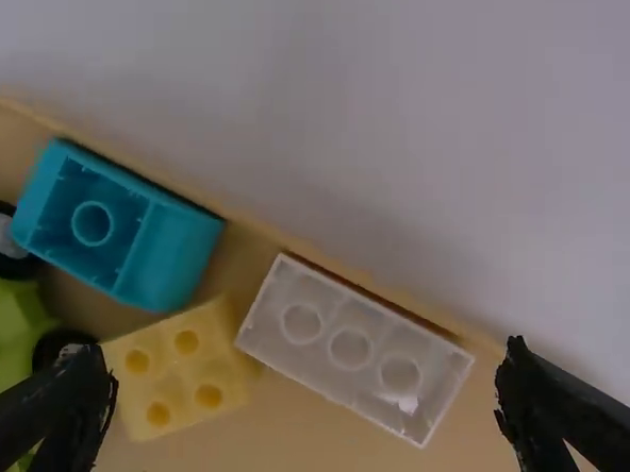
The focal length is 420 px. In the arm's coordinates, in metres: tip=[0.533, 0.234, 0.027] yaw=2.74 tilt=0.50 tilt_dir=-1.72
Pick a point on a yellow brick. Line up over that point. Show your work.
Yellow brick: at (173, 368)
Spot straight below the gripper: (313, 338)
Gap right in the image ≈ -0.039 m
Gap up in the image ≈ -0.008 m
Image right, in the arm's axes = (cos(yaw), sin(yaw)) = (cos(2.74), sin(2.74)) = (-0.920, 0.391)
Image up, in the arm's axes = (-sin(yaw), cos(yaw)) = (-0.391, -0.920)
Move = gap right * image right + gap up * image up = -0.039 * (-0.920, 0.391) + (-0.008) * (-0.391, -0.920) = (0.039, -0.008) m
New position = tip + move = (0.533, 0.234) + (0.039, -0.008) = (0.572, 0.226) m
Length of the move = sqrt(0.039^2 + (-0.008)^2) = 0.040 m
Lined up to begin with (within 0.02 m)? 0.040 >= 0.02, so no
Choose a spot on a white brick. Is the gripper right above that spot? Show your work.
White brick: at (353, 348)
Spot straight below the gripper: (313, 338)
Gap right in the image ≈ 0.012 m
Gap up in the image ≈ -0.003 m
Image right, in the arm's axes = (cos(yaw), sin(yaw)) = (cos(2.74), sin(2.74)) = (-0.920, 0.391)
Image up, in the arm's axes = (-sin(yaw), cos(yaw)) = (-0.391, -0.920)
Move = gap right * image right + gap up * image up = 0.012 * (-0.920, 0.391) + (-0.003) * (-0.391, -0.920) = (-0.010, 0.007) m
New position = tip + move = (0.533, 0.234) + (-0.010, 0.007) = (0.523, 0.241) m
Length of the move = sqrt((-0.010)^2 + 0.007^2) = 0.012 m
Lined up (within 0.02 m)? 0.012 < 0.02, so yes
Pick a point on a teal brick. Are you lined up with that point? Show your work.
Teal brick: at (114, 229)
Spot straight below the gripper: (313, 338)
Gap right in the image ≈ -0.055 m
Gap up in the image ≈ 0.033 m
Image right, in the arm's axes = (cos(yaw), sin(yaw)) = (cos(2.74), sin(2.74)) = (-0.920, 0.391)
Image up, in the arm's axes = (-sin(yaw), cos(yaw)) = (-0.391, -0.920)
Move = gap right * image right + gap up * image up = -0.055 * (-0.920, 0.391) + 0.033 * (-0.391, -0.920) = (0.038, -0.052) m
New position = tip + move = (0.533, 0.234) + (0.038, -0.052) = (0.571, 0.182) m
Length of the move = sqrt(0.038^2 + (-0.052)^2) = 0.064 m
Lined up (within 0.02 m)? 0.064 >= 0.02, so no
